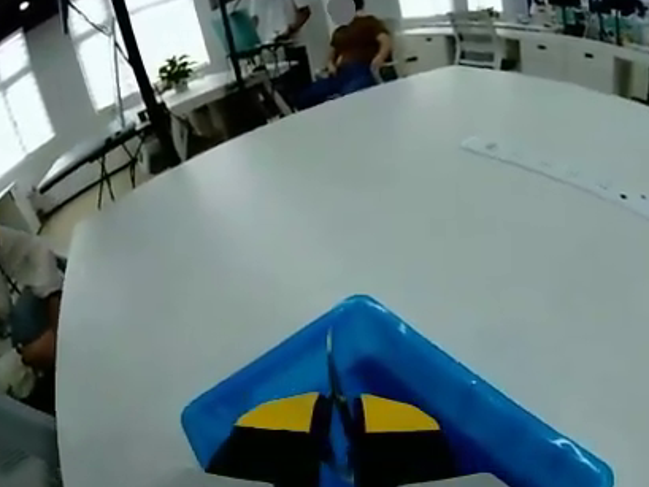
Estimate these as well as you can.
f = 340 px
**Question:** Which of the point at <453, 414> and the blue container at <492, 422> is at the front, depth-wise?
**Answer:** The blue container at <492, 422>

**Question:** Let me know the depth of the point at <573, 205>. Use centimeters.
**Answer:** 27.9 cm

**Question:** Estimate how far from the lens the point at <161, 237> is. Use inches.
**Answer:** 16.1 in

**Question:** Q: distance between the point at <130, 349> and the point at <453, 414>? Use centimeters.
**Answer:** 26.4 cm

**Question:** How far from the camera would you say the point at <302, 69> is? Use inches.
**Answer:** 92.0 in

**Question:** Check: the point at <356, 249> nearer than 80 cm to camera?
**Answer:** Yes

